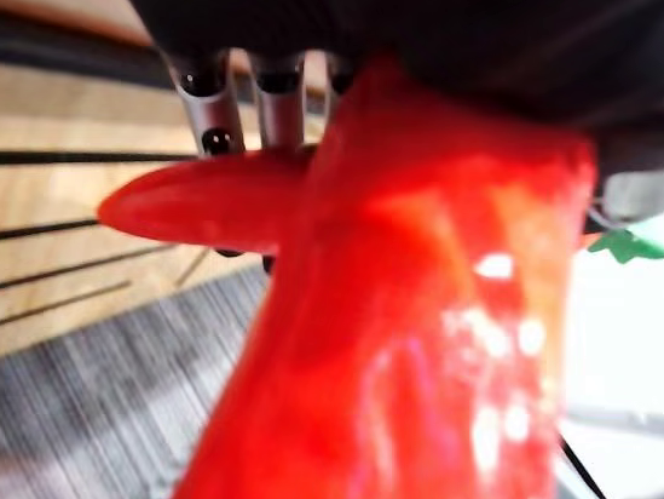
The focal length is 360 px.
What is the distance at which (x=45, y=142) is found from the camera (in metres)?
0.219

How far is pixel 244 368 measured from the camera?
0.196 ft

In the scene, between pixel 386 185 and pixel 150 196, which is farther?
pixel 150 196

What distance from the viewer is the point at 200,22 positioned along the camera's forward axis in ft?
0.230

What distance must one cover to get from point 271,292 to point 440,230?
0.031 meters

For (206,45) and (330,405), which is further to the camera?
(206,45)

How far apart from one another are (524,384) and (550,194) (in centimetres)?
3.3

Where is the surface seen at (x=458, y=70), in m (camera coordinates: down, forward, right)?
(-0.029, 0.060, 0.021)

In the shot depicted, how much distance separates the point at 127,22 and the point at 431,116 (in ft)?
0.675

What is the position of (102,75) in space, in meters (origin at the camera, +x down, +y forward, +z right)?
(-0.100, 0.208, -0.132)

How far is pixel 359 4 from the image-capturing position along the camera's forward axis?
61mm

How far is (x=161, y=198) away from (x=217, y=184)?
0.015 metres

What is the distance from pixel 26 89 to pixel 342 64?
0.642ft

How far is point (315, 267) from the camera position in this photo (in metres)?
0.061

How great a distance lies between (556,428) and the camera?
0.065 m

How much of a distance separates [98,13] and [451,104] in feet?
0.663

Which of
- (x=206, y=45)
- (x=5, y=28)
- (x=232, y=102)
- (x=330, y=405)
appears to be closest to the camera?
(x=330, y=405)

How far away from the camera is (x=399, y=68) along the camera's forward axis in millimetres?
74

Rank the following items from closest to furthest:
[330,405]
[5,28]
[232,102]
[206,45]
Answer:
[330,405]
[206,45]
[232,102]
[5,28]

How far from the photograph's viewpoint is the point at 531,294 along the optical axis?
0.064 meters

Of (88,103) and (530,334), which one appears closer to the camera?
(530,334)

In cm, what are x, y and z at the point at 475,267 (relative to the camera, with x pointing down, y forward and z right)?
(0.3, 6.2, 2.4)

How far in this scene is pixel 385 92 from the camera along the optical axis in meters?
0.072
